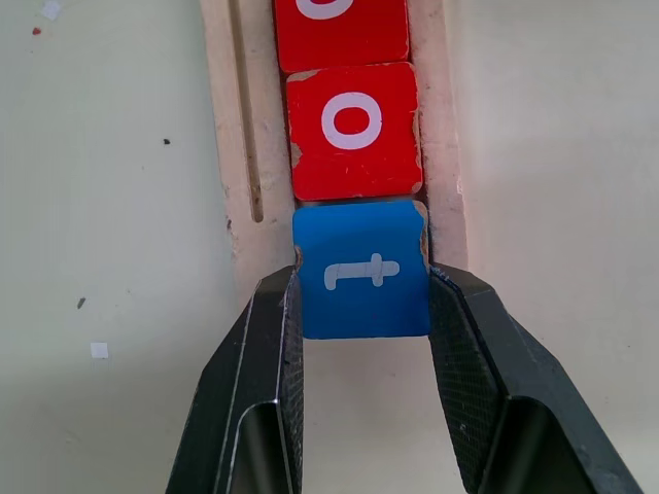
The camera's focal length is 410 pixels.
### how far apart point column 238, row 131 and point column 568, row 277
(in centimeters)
Estimated: 9.2 centimeters.

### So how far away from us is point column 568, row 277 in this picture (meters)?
Around 0.102 meters.

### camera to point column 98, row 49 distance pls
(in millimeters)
112 millimeters from the camera.

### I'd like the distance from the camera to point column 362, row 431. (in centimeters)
Maybe 8.8 centimeters.

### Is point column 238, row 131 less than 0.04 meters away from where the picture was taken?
no

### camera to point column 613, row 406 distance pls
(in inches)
I'd estimate 4.1 inches.

